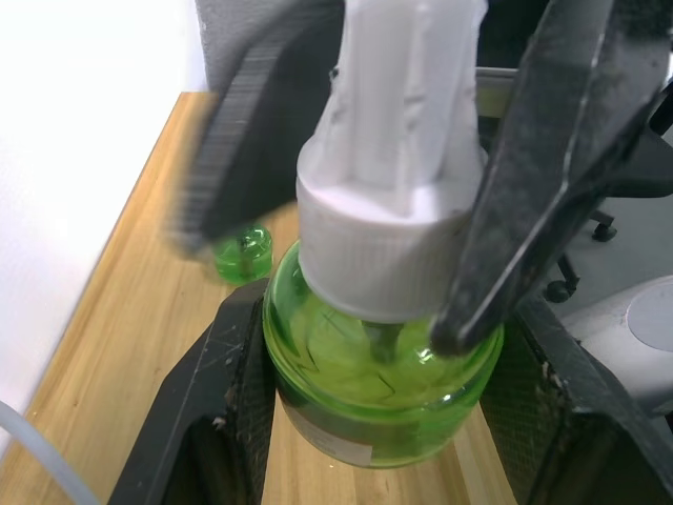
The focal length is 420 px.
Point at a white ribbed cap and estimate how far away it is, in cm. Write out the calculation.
Pixel: (389, 170)
Edges: (299, 158), (480, 162)
Size in pixels = sqrt((480 - 299)^2 + (162 - 158)^2) = 181 px
Physical size: about 2.4 cm
Distance = focal length * physical size / size in pixels = 420 * 2.4 / 181 = 5.6 cm
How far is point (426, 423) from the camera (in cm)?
6.5
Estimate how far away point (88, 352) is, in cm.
28.9
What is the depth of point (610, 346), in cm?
28.0
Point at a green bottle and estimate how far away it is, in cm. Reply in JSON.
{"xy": [368, 394], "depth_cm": 6.2}
